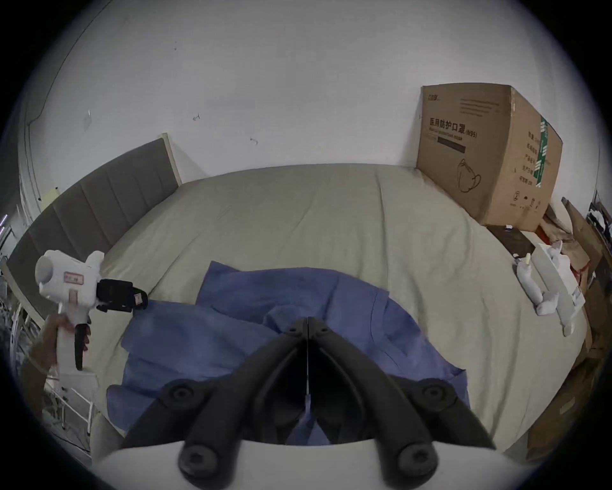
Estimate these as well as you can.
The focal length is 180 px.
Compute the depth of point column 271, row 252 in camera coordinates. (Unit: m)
0.386 meters
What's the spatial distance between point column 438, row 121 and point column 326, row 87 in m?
0.564 meters
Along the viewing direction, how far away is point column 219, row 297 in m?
0.289 meters
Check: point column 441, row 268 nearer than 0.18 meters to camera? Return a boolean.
false
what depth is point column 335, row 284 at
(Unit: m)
0.286 meters
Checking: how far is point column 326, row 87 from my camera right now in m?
0.668 meters
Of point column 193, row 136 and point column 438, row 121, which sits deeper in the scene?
point column 193, row 136
